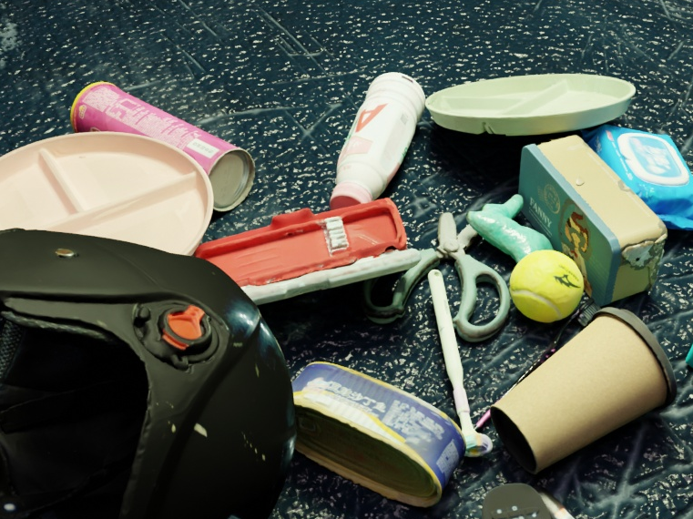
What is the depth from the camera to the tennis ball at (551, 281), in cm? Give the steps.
Opposite edges: (508, 285), (584, 285)
Actual span parallel to the image plane ≈ 6.7 cm
Span in pixels = 584 - 508 = 76 px
Focal length ≈ 840 px
Depth = focal length · actual span / span in pixels = 840 · 6.7 / 76 = 74.1 cm
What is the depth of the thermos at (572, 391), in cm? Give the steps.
Opposite edges: (495, 429), (658, 342)
Actual span parallel to the image plane ≈ 14.5 cm
Span in pixels = √((658 - 495)² + (429 - 342)²) = 185 px
Depth = focal length · actual span / span in pixels = 840 · 14.5 / 185 = 65.8 cm
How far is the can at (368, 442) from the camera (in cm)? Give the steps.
Opposite edges: (292, 383), (459, 462)
Actual span parallel to the image plane ≈ 14.0 cm
Span in pixels = √((459 - 292)² + (462 - 383)²) = 185 px
Depth = focal length · actual span / span in pixels = 840 · 14.0 / 185 = 63.6 cm
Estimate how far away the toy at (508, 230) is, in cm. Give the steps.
Opposite edges: (486, 204), (521, 259)
Actual span parallel to the image plane ≈ 6.4 cm
Span in pixels = √((521 - 486)² + (259 - 204)²) = 65 px
Depth = focal length · actual span / span in pixels = 840 · 6.4 / 65 = 82.7 cm
